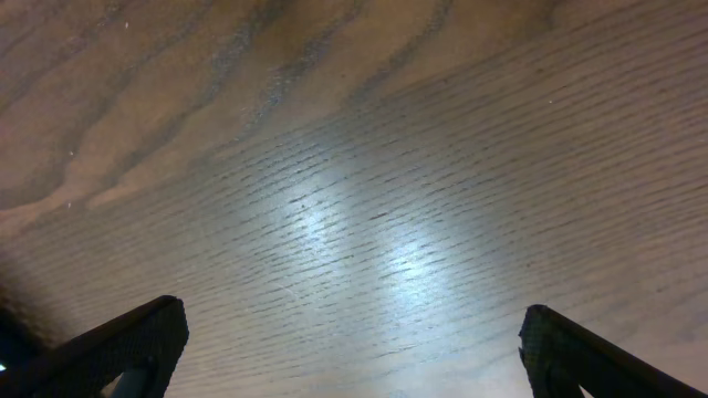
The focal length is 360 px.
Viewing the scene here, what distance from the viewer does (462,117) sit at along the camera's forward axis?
143 millimetres

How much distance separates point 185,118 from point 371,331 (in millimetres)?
147

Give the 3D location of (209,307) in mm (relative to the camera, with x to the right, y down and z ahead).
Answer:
(-82, 64, 207)

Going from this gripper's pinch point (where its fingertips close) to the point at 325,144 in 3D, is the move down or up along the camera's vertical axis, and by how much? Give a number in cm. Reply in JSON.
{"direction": "up", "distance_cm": 5.8}

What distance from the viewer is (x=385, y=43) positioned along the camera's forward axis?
0.437 feet

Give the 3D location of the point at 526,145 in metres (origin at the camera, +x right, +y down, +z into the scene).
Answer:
(0.072, -0.021, 0.146)

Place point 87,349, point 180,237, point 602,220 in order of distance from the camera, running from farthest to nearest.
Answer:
point 180,237 → point 602,220 → point 87,349

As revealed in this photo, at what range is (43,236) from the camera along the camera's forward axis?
0.636 feet

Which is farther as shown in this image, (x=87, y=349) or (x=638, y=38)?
(x=638, y=38)

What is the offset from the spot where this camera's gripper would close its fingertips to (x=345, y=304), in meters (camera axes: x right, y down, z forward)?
(-0.003, 0.024, 0.101)

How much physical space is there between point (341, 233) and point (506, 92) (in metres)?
0.094

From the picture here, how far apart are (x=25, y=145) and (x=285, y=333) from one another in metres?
0.162

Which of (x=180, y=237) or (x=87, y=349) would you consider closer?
(x=87, y=349)

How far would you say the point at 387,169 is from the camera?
157mm

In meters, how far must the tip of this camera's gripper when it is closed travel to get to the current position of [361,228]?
0.080

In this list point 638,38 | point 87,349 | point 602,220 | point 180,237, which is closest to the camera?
point 87,349

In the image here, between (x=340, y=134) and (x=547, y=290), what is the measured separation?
12.9 cm

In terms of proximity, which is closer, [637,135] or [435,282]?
[637,135]

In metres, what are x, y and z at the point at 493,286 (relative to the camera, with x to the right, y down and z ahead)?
(0.072, 0.045, 0.181)

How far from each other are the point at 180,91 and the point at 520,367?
22.9 centimetres

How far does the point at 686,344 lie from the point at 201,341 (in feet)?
0.889

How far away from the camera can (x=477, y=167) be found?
0.500ft

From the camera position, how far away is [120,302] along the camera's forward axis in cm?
21.3

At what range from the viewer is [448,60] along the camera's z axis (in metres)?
0.134

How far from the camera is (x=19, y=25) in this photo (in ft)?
0.467

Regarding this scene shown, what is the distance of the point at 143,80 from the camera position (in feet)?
0.485

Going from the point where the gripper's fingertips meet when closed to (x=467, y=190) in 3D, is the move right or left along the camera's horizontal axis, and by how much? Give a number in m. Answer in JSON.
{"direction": "right", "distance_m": 0.051}
